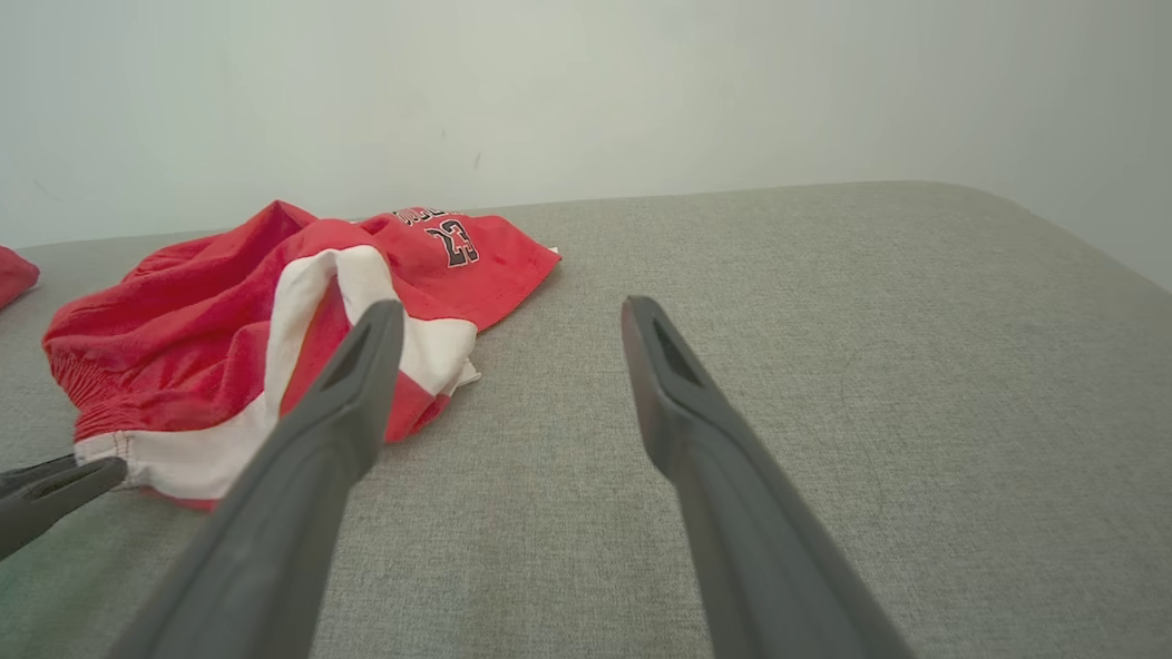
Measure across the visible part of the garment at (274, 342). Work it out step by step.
Physical size ≈ 25.7 cm
Edges: (79, 408), (547, 250)
Apparent size = √((547 - 79)² + (408 - 250)²) = 494 px
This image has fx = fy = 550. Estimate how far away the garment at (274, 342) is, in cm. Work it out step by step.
Distance = focal length × physical size / apparent size = 550 × 25.7 / 494 = 28.6 cm
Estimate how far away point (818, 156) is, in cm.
60.4
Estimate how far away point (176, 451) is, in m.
0.232
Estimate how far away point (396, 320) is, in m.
0.106
